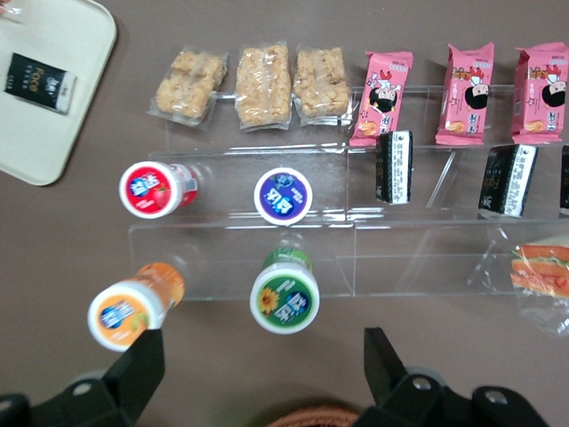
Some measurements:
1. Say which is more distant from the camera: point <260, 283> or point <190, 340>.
Point <190, 340>
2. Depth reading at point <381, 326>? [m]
~0.51 m
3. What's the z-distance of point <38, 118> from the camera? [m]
~0.48 m
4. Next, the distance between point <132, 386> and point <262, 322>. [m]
~0.17 m
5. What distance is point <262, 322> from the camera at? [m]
~0.27 m
